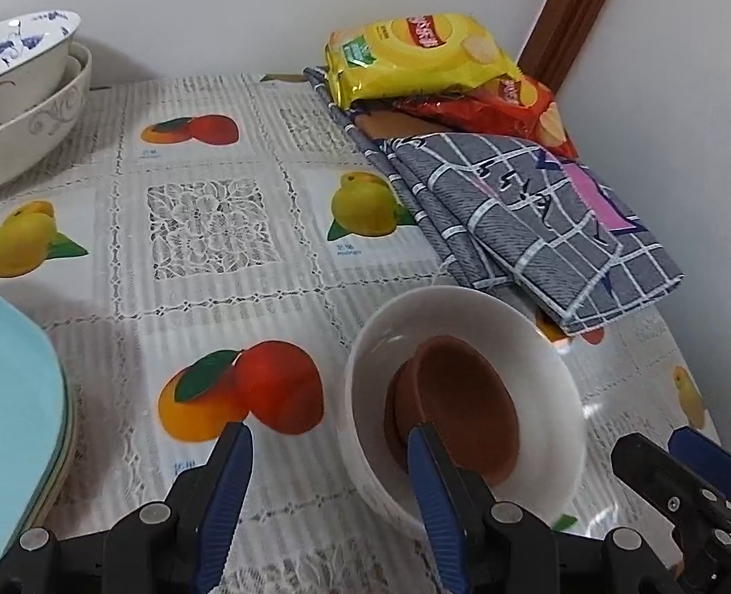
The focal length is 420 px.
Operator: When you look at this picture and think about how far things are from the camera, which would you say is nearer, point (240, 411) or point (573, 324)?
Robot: point (240, 411)
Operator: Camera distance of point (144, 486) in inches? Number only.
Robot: 6.2
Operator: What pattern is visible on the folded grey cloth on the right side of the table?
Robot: The cloth has a checked pattern formed by crossing pale lines.
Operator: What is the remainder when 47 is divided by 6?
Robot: The remainder is 5.
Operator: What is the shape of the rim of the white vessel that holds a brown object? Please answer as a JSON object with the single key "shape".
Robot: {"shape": "round"}
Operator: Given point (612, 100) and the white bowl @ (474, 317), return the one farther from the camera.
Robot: point (612, 100)
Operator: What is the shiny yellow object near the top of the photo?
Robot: It is a packet of snacks, apparently potato chips.
